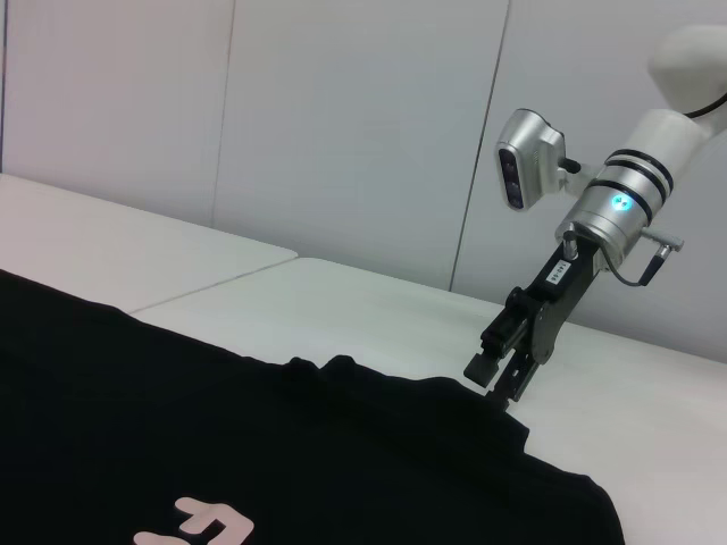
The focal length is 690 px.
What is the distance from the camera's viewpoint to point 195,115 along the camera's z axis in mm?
967

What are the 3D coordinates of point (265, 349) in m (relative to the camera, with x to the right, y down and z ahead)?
(-0.077, 0.062, 0.589)

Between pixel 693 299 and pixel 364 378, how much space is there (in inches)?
17.66

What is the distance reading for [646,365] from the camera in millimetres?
706

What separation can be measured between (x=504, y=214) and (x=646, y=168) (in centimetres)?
30.9

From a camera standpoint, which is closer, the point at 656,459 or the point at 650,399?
the point at 656,459

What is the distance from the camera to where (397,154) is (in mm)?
870

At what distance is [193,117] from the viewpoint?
0.969m

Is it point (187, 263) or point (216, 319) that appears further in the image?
point (187, 263)

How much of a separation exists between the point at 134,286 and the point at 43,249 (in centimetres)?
14.1

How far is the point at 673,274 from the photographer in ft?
2.570

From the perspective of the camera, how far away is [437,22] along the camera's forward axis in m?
0.819

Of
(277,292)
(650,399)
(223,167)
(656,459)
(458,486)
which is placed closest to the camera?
(458,486)

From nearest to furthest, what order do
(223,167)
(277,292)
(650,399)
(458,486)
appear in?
(458,486)
(650,399)
(277,292)
(223,167)

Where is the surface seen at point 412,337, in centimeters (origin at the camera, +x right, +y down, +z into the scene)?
(5.6, 6.0, 67.7)

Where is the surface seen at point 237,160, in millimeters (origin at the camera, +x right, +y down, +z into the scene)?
(-163, -161, 958)

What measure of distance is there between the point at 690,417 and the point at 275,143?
1.962 feet

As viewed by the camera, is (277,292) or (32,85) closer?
(277,292)

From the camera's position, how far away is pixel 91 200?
3.328 feet

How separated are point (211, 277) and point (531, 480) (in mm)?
444

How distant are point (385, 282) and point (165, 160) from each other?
38.3 centimetres

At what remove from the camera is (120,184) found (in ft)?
3.393

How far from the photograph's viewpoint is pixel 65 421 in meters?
0.419
